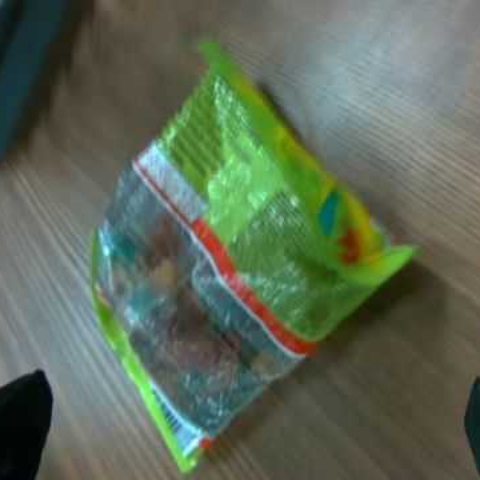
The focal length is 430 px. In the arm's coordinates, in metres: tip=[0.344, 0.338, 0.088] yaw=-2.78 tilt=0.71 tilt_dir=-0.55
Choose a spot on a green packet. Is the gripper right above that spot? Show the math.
Green packet: at (246, 252)
Spot straight below the gripper: (371, 345)
Gap right in the picture ≈ -0.048 m
Gap up in the picture ≈ 0.040 m
Picture right, in the arm's axes = (cos(yaw), sin(yaw)) = (cos(-2.78), sin(-2.78)) = (-0.935, -0.354)
Picture up, in the arm's axes = (-sin(yaw), cos(yaw)) = (0.354, -0.935)
Move = gap right · picture right + gap up · picture up = -0.048 · (-0.935, -0.354) + 0.040 · (0.354, -0.935) = (0.059, -0.020) m
New position = tip + move = (0.344, 0.338) + (0.059, -0.020) = (0.403, 0.318) m
Distance to move = √(0.059² + (-0.020)²) = 0.062 m
Lined up (within 0.02 m)? 0.062 ≥ 0.02, so no
